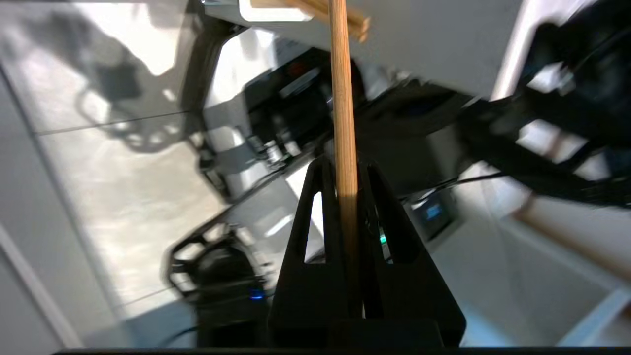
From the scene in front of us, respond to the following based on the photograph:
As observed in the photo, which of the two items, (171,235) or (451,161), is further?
(171,235)

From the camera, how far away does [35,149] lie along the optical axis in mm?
744

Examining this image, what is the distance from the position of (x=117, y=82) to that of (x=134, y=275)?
61.4cm

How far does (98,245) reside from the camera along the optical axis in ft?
3.06

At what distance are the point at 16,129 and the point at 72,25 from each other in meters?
0.26

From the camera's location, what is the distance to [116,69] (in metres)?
0.75

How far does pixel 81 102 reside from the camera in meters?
0.75

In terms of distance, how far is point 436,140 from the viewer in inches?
13.85

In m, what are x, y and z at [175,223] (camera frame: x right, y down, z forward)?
(-0.446, 0.128, 1.029)

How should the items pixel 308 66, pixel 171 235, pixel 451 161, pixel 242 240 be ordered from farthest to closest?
pixel 171 235
pixel 308 66
pixel 242 240
pixel 451 161

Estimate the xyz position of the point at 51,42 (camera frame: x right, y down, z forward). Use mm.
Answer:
(-555, -297, 673)

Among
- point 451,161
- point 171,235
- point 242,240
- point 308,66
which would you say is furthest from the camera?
point 171,235

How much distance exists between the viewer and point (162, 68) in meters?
0.80

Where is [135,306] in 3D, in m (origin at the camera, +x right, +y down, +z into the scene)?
(-0.615, 0.420, 1.097)

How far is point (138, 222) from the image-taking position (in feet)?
3.16

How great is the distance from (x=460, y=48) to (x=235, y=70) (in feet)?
1.70

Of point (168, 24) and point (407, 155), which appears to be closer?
point (407, 155)

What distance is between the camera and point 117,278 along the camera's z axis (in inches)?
39.85

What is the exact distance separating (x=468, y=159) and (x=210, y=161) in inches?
22.00

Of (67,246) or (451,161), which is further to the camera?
(67,246)

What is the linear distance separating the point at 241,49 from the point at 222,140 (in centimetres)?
19.3

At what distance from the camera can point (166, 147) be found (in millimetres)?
901

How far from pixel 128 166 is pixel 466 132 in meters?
0.85
